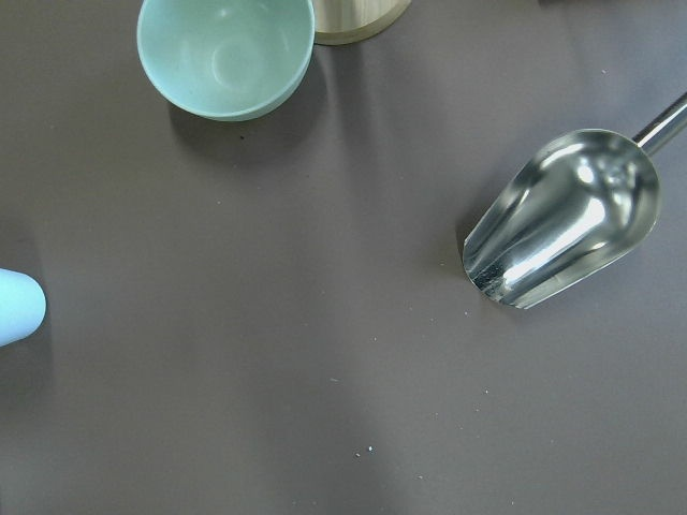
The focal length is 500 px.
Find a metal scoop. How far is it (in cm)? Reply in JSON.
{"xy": [583, 203], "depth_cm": 36.8}
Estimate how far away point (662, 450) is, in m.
0.377
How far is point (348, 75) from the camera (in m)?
0.415
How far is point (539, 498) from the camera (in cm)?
38.1
